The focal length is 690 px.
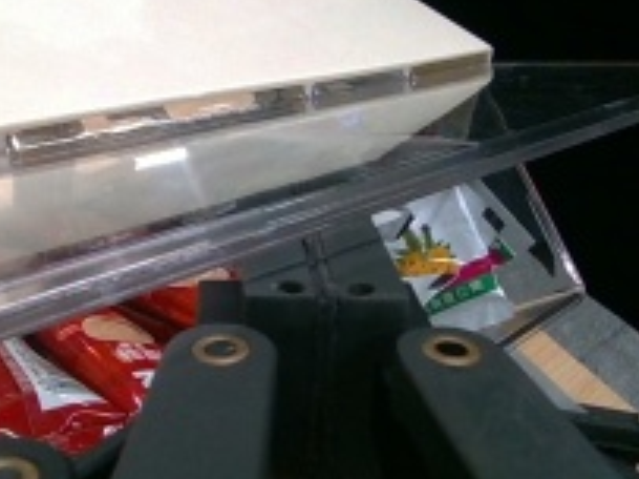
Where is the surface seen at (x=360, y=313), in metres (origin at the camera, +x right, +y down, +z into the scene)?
(0.005, 0.010, 0.090)

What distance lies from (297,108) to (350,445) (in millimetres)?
129

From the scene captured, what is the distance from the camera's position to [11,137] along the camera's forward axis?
0.140 m

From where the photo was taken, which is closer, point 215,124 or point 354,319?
point 354,319

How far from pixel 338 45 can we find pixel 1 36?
0.331 ft

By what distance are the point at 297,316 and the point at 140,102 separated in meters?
0.092

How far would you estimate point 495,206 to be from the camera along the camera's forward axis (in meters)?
0.244

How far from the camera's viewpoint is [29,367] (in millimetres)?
110

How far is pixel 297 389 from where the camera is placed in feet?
0.293

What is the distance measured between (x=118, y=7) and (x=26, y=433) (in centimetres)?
13.2

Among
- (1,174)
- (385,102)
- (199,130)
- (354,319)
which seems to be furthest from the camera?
(385,102)

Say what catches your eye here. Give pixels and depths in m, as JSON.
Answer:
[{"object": "lid", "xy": [58, 115], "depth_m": 0.146}]

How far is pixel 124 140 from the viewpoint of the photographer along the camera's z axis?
0.527ft

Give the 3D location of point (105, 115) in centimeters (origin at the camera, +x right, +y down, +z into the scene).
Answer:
(-5.0, -2.9, 15.5)

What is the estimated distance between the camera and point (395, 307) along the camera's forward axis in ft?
0.300

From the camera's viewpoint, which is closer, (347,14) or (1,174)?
(1,174)

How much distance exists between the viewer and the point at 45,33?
0.548ft

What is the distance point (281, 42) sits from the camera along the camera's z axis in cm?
20.7
